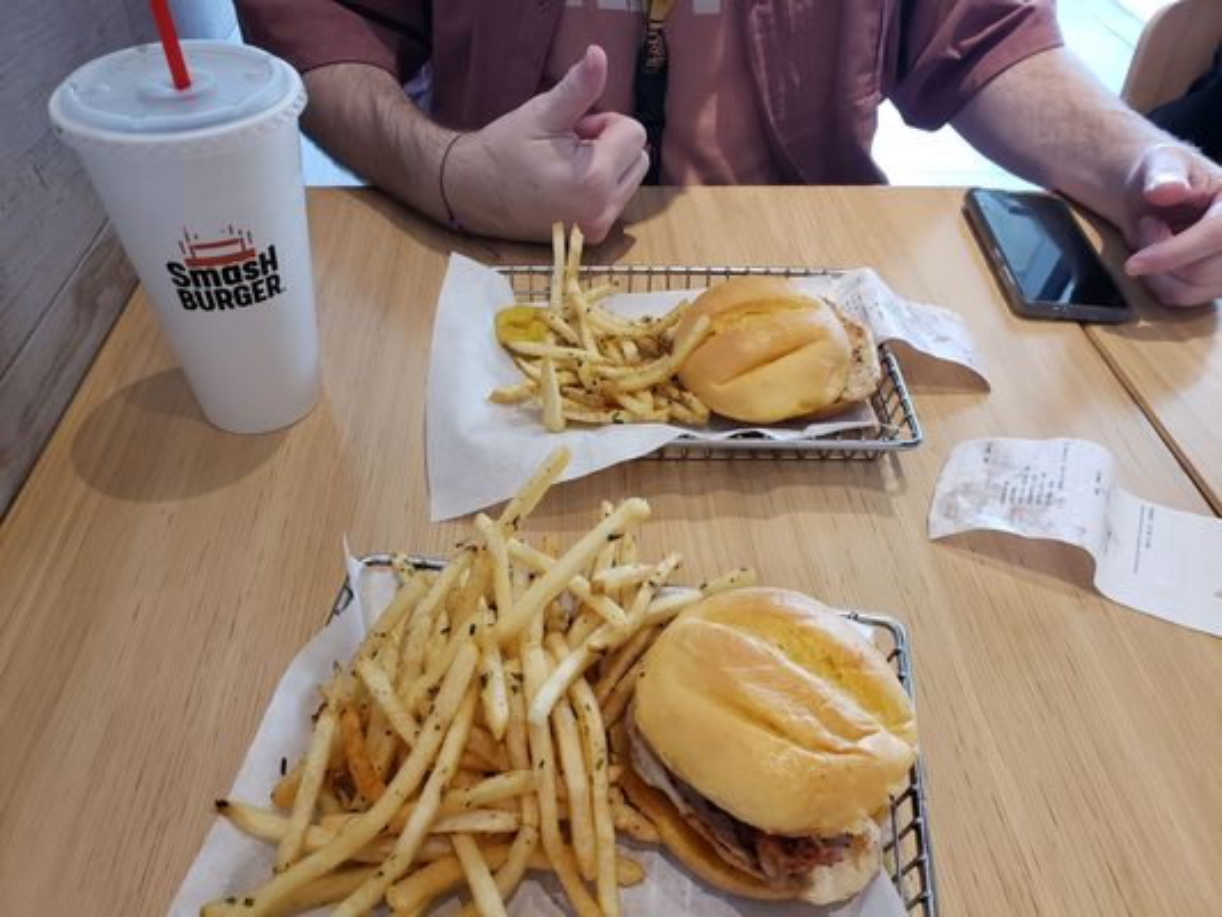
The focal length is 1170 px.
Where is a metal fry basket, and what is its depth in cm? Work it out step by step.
Position in the image: (748, 441)
Edges: (500, 267), (913, 445)
Size in pixels = √((913 − 500)² + (445 − 267)²) = 450 px
True size ≈ 22.5 cm
Distance = focal length × true size ÷ size in pixels = 1170 × 22.5 ÷ 450 = 58.5 cm
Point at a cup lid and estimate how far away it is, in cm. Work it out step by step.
Position in the image: (157, 97)
Edges: (51, 104), (294, 76)
Size in pixels = √((294 − 51)² + (104 − 76)²) = 245 px
True size ≈ 9.5 cm
Distance = focal length × true size ÷ size in pixels = 1170 × 9.5 ÷ 245 = 45.4 cm
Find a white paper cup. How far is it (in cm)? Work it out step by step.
Position in the image: (209, 216)
Edges: (150, 46), (278, 427)
Size in pixels = √((278 − 150)² + (427 − 46)²) = 402 px
True size ≈ 16.1 cm
Distance = focal length × true size ÷ size in pixels = 1170 × 16.1 ÷ 402 = 46.9 cm
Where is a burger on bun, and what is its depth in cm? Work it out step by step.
Position in the image: (769, 746)
Edges: (723, 594), (815, 902)
Size in pixels = √((815 − 723)² + (902 − 594)²) = 321 px
True size ≈ 11.1 cm
Distance = focal length × true size ÷ size in pixels = 1170 × 11.1 ÷ 321 = 40.5 cm
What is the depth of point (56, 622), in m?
0.47
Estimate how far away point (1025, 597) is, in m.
0.51
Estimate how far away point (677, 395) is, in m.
0.58
